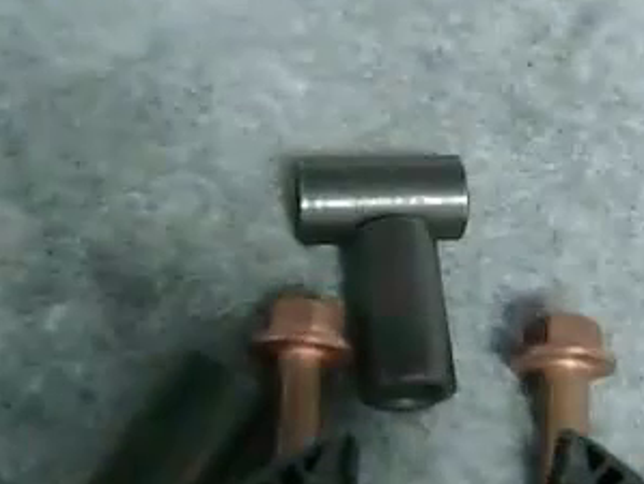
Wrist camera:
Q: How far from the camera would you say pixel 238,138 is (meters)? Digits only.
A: 0.214
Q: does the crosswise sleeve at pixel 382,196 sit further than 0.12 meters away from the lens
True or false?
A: true
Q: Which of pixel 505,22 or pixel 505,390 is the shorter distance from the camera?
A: pixel 505,390
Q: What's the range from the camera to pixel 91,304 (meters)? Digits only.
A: 0.193
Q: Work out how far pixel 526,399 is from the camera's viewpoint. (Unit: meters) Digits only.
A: 0.189
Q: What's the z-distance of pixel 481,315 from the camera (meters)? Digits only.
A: 0.198
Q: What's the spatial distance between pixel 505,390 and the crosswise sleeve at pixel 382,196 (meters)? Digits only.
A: 0.046
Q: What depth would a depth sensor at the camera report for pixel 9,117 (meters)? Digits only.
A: 0.212
